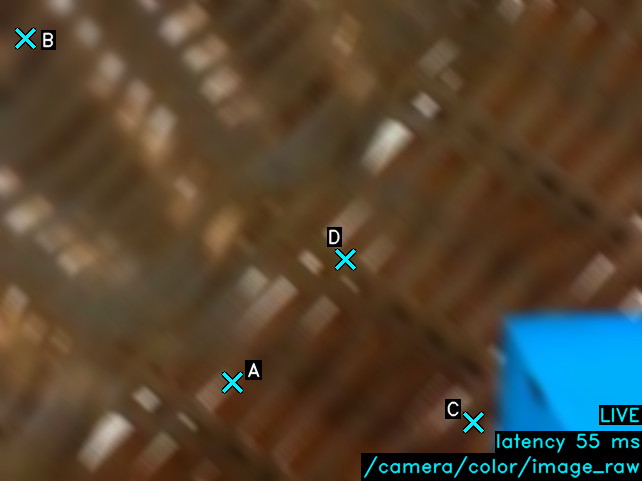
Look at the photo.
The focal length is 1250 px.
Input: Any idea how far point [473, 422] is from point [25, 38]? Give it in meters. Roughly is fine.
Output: 0.08
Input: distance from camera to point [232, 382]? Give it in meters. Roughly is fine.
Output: 0.15
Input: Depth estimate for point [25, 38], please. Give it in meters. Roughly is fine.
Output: 0.11
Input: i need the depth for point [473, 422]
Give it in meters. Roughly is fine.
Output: 0.16
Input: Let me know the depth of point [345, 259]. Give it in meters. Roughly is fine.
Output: 0.15
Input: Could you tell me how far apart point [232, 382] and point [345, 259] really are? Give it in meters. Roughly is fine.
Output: 0.02
